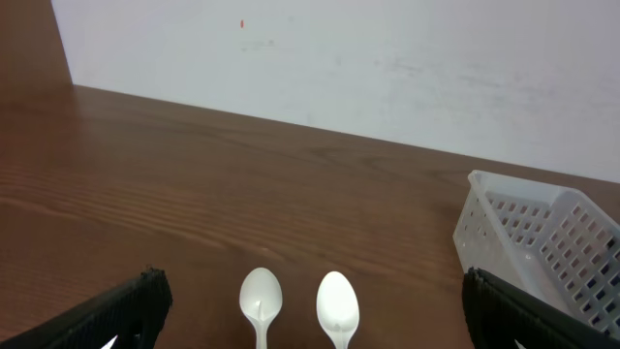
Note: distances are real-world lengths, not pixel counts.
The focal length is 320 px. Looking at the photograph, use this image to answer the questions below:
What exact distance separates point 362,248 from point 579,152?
1.688 feet

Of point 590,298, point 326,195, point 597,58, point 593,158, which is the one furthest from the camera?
point 593,158

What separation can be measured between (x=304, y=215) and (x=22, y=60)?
0.57 meters

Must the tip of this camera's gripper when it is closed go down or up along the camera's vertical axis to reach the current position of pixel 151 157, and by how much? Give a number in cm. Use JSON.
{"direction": "up", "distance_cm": 5.9}

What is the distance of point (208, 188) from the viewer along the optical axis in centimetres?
41.1

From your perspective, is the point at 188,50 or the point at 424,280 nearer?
the point at 424,280

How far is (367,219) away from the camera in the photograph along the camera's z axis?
0.40 m

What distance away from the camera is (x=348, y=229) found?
382 millimetres

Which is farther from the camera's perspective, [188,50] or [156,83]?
[156,83]

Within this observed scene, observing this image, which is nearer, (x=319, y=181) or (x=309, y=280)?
(x=309, y=280)

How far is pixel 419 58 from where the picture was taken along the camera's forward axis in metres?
0.52

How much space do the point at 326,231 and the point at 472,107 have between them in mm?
376

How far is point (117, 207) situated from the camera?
355 millimetres

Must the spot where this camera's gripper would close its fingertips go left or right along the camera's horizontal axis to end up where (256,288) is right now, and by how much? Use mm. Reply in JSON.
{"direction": "left", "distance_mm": 49}

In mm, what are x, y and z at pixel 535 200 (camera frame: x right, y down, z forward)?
(253, 28, 353)

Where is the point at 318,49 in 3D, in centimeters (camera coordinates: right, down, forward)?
(1.1, -21.4, 53.6)

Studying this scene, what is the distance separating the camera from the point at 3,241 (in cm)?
29.5

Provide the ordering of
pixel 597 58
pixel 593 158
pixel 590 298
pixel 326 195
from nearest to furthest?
1. pixel 590 298
2. pixel 326 195
3. pixel 597 58
4. pixel 593 158

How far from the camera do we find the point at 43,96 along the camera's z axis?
22.53 inches

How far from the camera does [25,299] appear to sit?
0.823 feet

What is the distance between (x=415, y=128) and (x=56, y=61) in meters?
0.70

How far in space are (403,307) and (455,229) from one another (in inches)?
5.61

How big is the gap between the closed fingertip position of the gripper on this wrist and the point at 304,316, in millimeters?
200

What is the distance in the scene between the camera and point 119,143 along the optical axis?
47.3 cm

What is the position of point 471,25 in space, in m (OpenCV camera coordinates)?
(0.248, -0.233, 0.486)

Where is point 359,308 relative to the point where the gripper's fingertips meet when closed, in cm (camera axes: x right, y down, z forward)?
(4.5, 8.9, 19.3)

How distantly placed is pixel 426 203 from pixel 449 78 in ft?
0.76
